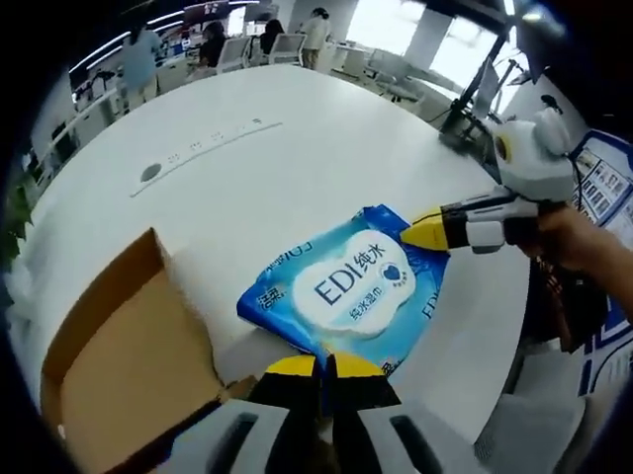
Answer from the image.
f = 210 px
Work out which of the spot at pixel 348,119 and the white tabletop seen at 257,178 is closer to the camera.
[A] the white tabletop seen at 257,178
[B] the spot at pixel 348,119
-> A
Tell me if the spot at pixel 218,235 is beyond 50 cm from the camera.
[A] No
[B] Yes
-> A
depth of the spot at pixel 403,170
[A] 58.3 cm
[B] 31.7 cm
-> B
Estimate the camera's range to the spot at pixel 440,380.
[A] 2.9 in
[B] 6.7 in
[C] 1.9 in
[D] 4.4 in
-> B
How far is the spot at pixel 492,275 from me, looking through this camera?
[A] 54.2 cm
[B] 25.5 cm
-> B
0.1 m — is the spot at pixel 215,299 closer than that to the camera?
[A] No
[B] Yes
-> A
